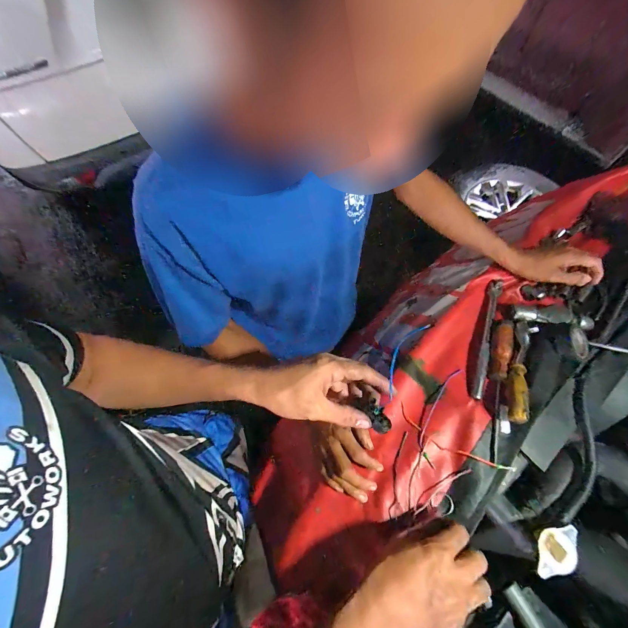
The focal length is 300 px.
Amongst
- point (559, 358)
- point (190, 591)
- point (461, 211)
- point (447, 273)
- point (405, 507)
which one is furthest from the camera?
point (447, 273)

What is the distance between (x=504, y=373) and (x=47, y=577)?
0.521 meters

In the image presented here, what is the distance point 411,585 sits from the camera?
285mm

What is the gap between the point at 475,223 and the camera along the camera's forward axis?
0.528 m

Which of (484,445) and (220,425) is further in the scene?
(220,425)

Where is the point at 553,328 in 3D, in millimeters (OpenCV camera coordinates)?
(379, 22, 479)

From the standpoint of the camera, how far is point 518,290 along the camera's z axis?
0.547 m

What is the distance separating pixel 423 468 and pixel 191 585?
0.299 m

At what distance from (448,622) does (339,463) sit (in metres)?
0.203

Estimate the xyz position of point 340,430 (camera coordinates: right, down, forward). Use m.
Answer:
(0.042, 0.186, 0.480)

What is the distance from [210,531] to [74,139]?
4.222 feet

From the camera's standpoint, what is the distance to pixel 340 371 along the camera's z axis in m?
0.337

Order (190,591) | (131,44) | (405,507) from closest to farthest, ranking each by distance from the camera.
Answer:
(190,591)
(405,507)
(131,44)

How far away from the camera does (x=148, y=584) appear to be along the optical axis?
238 millimetres

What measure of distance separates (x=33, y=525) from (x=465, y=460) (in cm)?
43.7

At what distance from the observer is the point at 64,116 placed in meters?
0.960

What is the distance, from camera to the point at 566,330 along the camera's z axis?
46.8 cm

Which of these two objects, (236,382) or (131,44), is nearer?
(236,382)

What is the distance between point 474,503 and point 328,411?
0.774ft

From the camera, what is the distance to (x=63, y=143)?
102.6 cm

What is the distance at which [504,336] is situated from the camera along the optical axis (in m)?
0.473

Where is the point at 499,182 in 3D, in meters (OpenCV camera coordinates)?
(1.022, -0.724, 1.666)

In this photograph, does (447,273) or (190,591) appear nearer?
(190,591)
